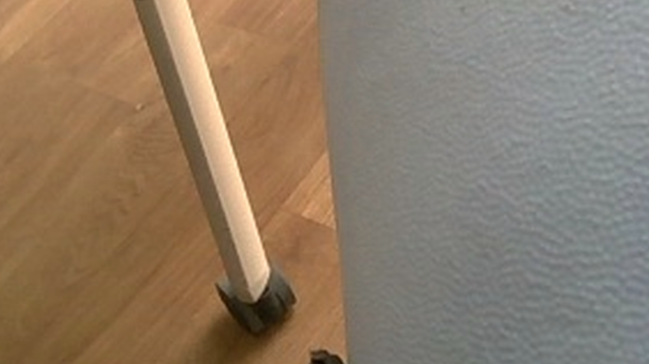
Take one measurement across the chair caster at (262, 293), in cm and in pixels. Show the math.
Actual size ≈ 5.1 cm
Opposite edges: (230, 314), (287, 279)
Apparent size = √((287 - 230)² + (314 - 279)²) = 67 px
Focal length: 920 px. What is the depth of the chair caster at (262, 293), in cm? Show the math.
Distance = focal length × actual size / apparent size = 920 × 5.1 / 67 = 70.0 cm
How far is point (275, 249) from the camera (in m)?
0.76
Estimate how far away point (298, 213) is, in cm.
78.0
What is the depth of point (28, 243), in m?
0.86
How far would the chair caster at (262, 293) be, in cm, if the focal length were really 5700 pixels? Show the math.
Distance = focal length × actual size / apparent size = 5700 × 5.1 / 67 = 433.9 cm
